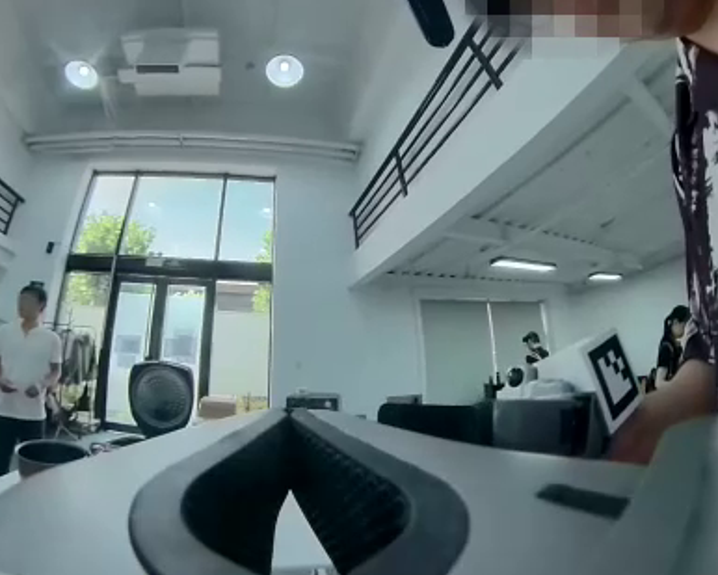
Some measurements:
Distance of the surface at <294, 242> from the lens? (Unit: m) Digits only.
4.337
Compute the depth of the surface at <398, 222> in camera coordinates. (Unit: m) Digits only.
3.027
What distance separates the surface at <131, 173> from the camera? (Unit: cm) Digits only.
379.6
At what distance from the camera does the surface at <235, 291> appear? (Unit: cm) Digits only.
407.7
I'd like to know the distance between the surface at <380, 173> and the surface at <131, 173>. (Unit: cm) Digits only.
443.9
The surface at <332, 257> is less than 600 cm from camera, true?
yes
